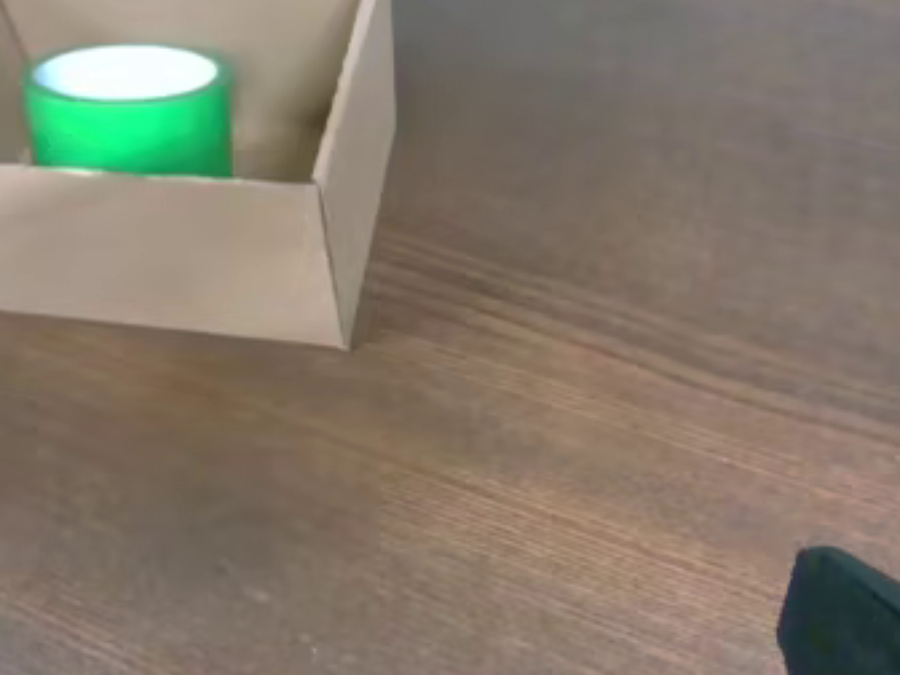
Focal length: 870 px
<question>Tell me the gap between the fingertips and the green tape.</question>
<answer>280 mm.</answer>
